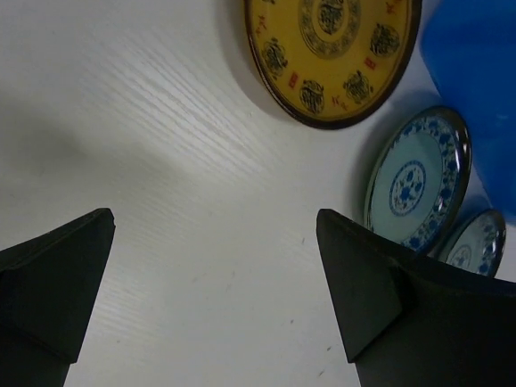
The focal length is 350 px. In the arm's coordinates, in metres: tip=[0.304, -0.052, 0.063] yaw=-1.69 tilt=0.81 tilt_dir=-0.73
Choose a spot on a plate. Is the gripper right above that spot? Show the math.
Plate: pixel (332, 23)
Where the gripper would land: (168, 183)
Offset right in the picture ≈ 0.116 m
Offset up in the picture ≈ 0.093 m
Picture right, in the arm's axes = (cos(yaw), sin(yaw)) = (cos(-1.69), sin(-1.69)) = (-0.119, -0.993)
Picture up, in the arm's axes = (-sin(yaw), cos(yaw)) = (0.993, -0.119)
Move = offset right × picture right + offset up × picture up = 0.116 × (-0.119, -0.993) + 0.093 × (0.993, -0.119) = (0.079, -0.126) m
Goal = tip + move = (0.304, -0.052) + (0.079, -0.126) = (0.383, -0.178) m
Length of the move = √(0.079² + (-0.126)²) = 0.149 m
Lined up (within 0.02 m)? 0.149 ≥ 0.02, so no
